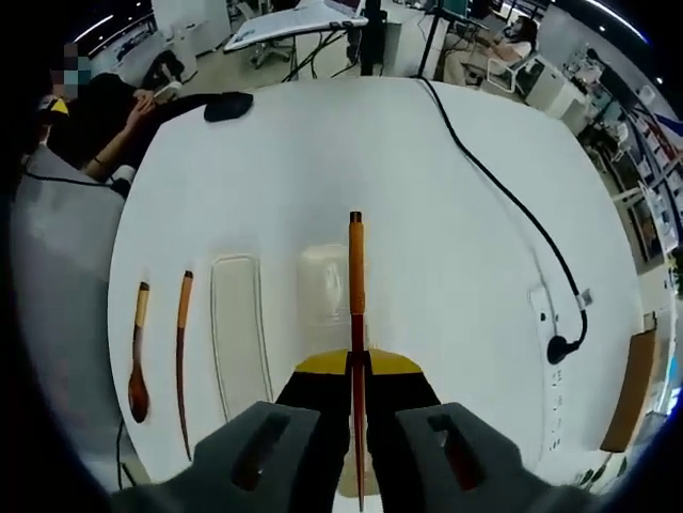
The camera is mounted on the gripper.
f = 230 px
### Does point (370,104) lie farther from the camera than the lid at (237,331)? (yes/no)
yes

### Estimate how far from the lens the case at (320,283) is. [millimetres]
199

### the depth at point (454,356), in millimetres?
181

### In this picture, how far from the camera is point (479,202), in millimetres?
247

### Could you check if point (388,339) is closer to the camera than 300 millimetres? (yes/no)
yes

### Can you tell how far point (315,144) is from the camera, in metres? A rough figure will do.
0.27

